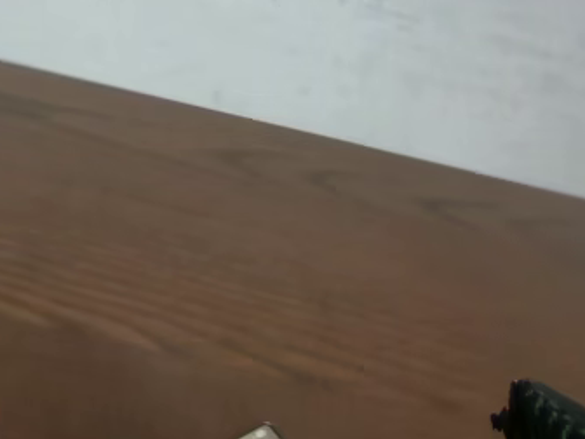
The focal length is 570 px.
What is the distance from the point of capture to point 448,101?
601mm

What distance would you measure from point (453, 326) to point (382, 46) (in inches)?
11.84

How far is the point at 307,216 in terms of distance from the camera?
1.552 ft

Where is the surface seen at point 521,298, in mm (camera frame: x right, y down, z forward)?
(177, 62, 452)

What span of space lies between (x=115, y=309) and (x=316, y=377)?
12.4 cm

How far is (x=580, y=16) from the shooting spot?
557 mm

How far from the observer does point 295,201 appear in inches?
19.29

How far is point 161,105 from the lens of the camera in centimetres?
58.4

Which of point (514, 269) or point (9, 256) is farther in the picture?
point (514, 269)

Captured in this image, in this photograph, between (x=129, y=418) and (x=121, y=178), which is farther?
(x=121, y=178)

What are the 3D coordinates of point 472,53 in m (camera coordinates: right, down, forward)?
(0.179, -0.167, 0.575)

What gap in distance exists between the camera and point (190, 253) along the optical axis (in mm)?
392

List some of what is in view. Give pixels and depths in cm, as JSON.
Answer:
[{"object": "pale wall", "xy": [394, 16], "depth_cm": 55.6}]

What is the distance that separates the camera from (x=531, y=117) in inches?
24.03

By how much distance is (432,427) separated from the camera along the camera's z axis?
0.320 meters

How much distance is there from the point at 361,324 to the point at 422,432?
0.082 metres

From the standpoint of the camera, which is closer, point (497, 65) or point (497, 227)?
point (497, 227)

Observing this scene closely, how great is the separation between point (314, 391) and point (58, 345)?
0.467ft
